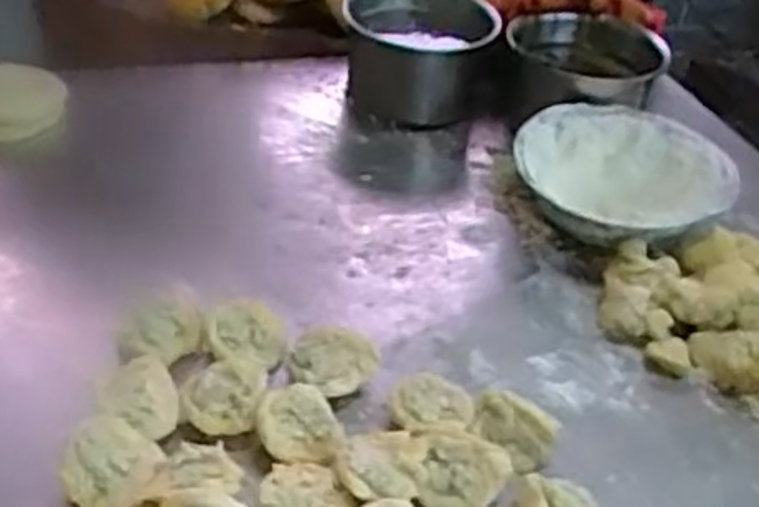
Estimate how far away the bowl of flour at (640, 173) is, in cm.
83.8
